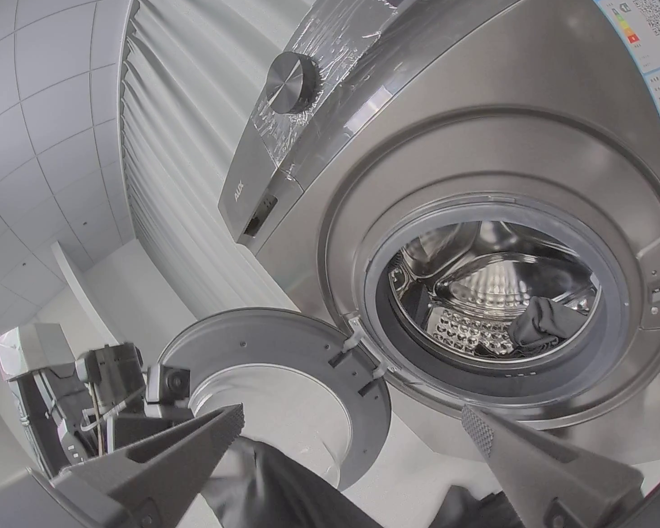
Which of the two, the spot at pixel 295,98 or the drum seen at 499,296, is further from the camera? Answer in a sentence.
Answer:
Between the spot at pixel 295,98 and the drum seen at 499,296, the greater distance from the camera belongs to the drum seen at 499,296.
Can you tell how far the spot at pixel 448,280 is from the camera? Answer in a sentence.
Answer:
The spot at pixel 448,280 appears at a camera distance of 56.2 centimetres.
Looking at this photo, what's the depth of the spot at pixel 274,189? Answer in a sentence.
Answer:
The spot at pixel 274,189 has a depth from the camera of 29.2 centimetres.
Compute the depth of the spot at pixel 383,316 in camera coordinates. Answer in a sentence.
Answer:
The image puts the spot at pixel 383,316 at a depth of 34.0 centimetres.
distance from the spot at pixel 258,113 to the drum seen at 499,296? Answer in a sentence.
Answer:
The drum seen at 499,296 lies at a distance from the spot at pixel 258,113 of about 61.0 centimetres.
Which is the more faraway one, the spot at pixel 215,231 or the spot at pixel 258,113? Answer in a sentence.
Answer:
Of the spot at pixel 215,231 and the spot at pixel 258,113, the one farther from the camera is the spot at pixel 215,231.
